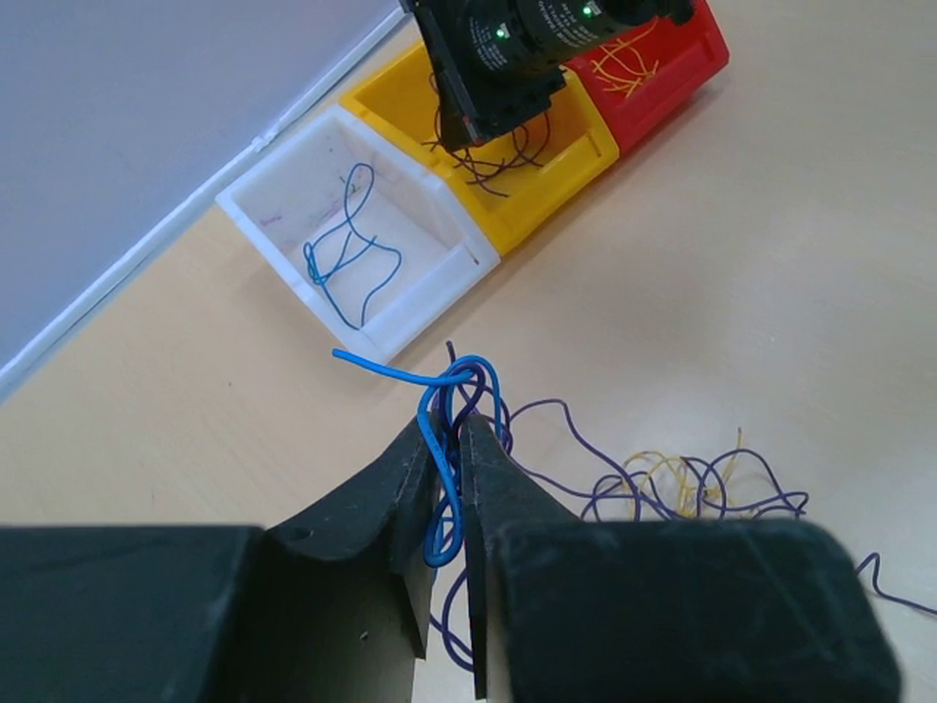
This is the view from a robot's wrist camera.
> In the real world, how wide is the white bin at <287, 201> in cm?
11.9 centimeters
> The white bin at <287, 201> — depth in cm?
45.2 centimeters
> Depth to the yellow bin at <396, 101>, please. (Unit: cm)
45.8 centimeters
